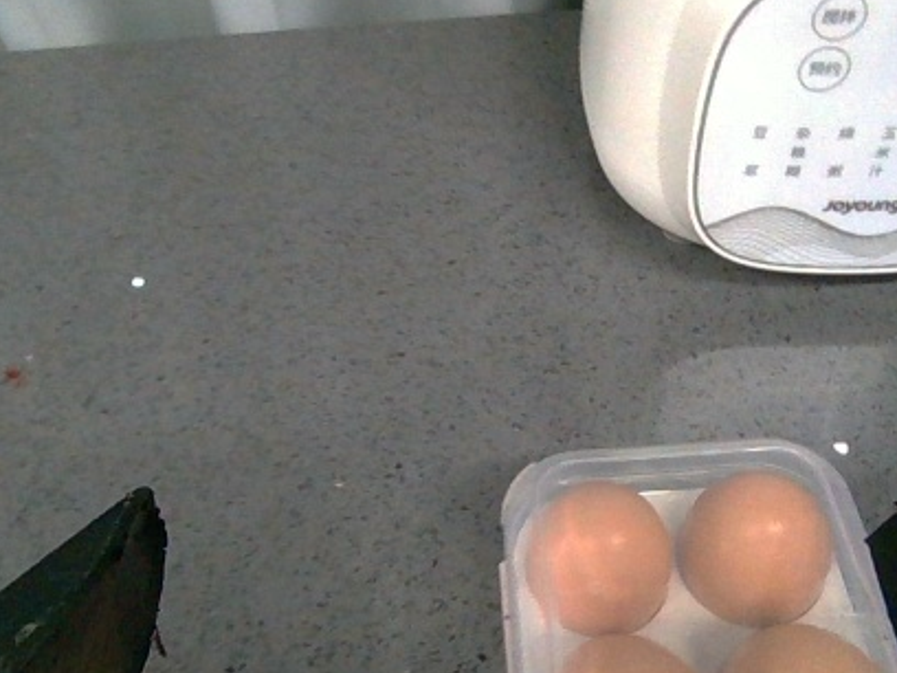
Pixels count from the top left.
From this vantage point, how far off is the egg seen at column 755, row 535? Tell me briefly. The z-distance from the camera to the egg seen at column 755, row 535 is 9.4 in.
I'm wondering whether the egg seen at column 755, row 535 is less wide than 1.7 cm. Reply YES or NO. NO
